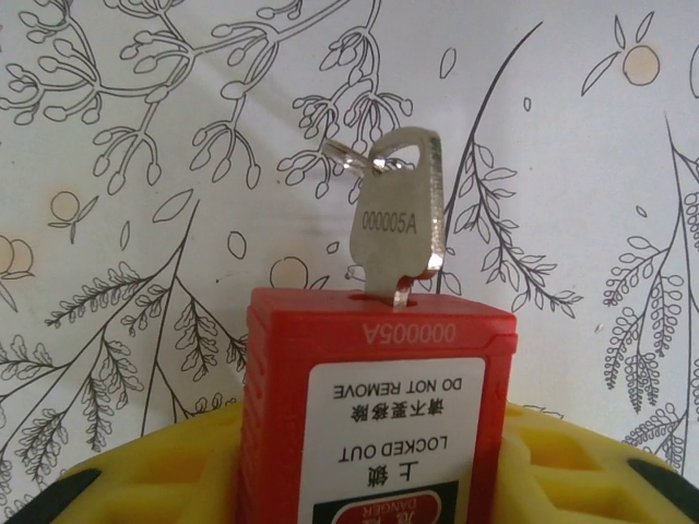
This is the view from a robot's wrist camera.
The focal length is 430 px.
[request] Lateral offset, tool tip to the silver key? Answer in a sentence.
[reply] The left-right offset of the silver key with respect to the end effector is 5 millimeters right.
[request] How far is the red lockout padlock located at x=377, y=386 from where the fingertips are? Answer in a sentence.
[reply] The distance from the fingertips to the red lockout padlock is 41 millimeters.
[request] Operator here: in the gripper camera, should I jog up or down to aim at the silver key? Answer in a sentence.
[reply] In this camera frame, the fingers aim at the silver key once they move up.
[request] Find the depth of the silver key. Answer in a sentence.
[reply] Judging by eye, the silver key is 66 millimeters from the camera.
